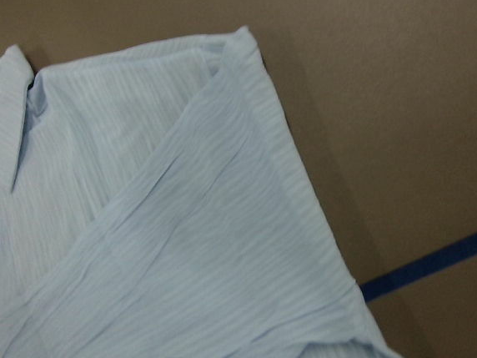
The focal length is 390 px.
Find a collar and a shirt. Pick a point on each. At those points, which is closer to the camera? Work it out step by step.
Collar: pixel (15, 69), depth ~ 32.8 cm
Shirt: pixel (165, 232), depth ~ 26.3 cm
Compare the depths: 26.3 < 32.8
Closer to the camera: shirt
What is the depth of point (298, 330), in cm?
21.2
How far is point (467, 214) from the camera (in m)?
0.20
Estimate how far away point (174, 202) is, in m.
0.26
